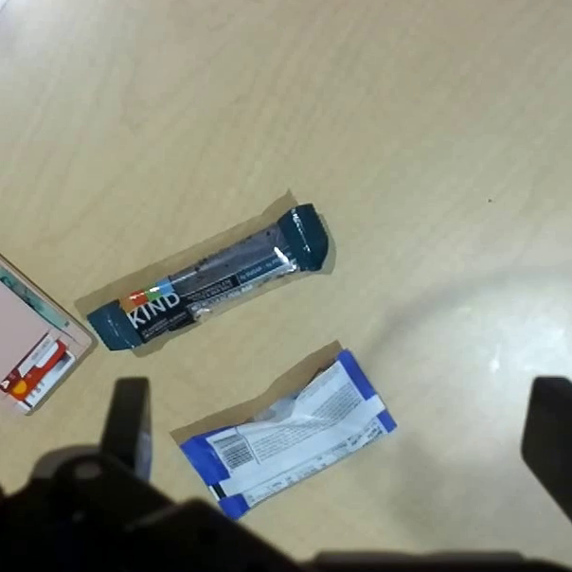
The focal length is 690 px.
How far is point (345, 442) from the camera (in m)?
0.483
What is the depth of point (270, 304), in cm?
47.4
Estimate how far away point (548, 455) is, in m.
0.151
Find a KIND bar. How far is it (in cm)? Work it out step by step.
Location: (281, 251)
Edge pixels: (104, 341), (324, 229)
Size in the image = √((324 - 104)² + (341 - 229)²) = 247 px
True size ≈ 16.0 cm
Distance from the camera = focal length × true size / size in the image = 690 × 16.0 / 247 = 44.7 cm
